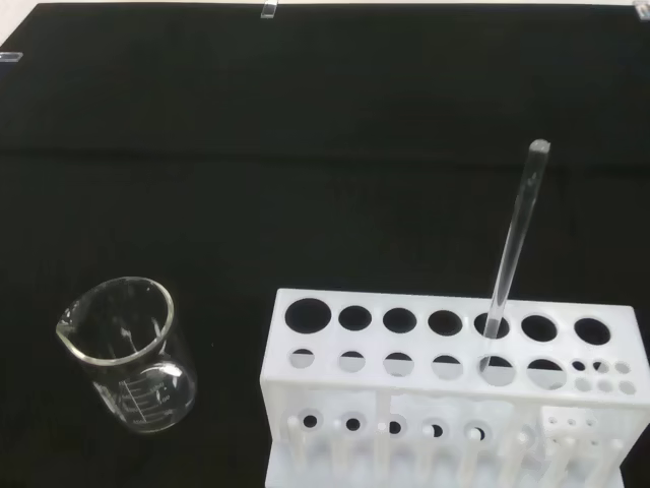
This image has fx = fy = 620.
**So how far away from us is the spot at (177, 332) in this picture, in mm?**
roughly 408 millimeters

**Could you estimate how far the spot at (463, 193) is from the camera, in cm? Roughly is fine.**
roughly 60 centimeters

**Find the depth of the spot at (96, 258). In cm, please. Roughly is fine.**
roughly 56 centimeters

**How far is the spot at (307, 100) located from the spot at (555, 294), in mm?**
roughly 358 millimeters

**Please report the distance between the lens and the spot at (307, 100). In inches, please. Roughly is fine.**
roughly 28 inches

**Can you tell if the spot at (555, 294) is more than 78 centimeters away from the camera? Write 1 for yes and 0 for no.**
0

